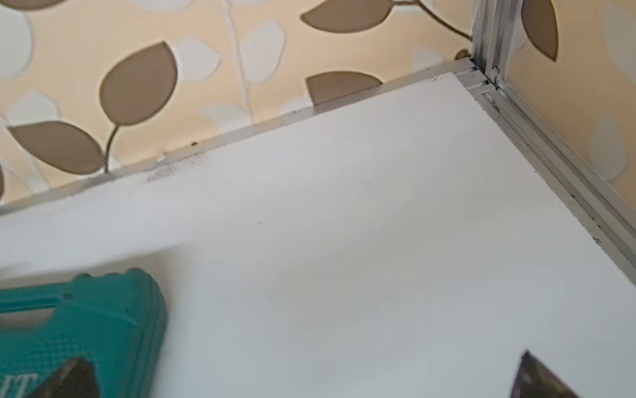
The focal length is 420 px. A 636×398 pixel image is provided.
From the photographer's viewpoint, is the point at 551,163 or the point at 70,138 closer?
the point at 551,163

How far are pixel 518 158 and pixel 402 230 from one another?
143 millimetres

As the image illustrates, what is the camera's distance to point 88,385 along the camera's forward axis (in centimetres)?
9.8

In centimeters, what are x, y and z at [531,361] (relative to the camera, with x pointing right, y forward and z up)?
(4.7, 9.9, -3.3)

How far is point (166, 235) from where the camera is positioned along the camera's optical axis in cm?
43.6

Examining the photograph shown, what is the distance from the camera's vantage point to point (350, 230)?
0.407 meters

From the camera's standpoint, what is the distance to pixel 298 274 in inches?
15.27

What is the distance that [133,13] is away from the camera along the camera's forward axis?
0.410m

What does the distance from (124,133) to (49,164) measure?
0.098 meters

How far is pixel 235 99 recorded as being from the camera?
0.507 meters

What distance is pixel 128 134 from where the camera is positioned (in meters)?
0.500

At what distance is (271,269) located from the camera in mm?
395

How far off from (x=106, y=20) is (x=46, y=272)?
248 millimetres

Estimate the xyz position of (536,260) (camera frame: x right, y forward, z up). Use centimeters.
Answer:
(18.2, 36.7, -4.6)

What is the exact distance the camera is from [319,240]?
0.405m

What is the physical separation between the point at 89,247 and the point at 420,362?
0.341 metres

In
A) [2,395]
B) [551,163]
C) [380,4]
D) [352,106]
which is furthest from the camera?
[352,106]

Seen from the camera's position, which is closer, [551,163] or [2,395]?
[2,395]

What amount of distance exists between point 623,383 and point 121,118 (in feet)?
1.697

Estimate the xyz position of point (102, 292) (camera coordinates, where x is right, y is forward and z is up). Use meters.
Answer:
(-0.172, 0.338, -0.068)

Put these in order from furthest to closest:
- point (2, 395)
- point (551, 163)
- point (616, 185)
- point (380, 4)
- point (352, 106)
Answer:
point (352, 106) > point (380, 4) > point (551, 163) > point (616, 185) > point (2, 395)

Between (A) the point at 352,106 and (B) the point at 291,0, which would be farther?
(A) the point at 352,106

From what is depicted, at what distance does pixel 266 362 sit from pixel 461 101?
1.116 feet
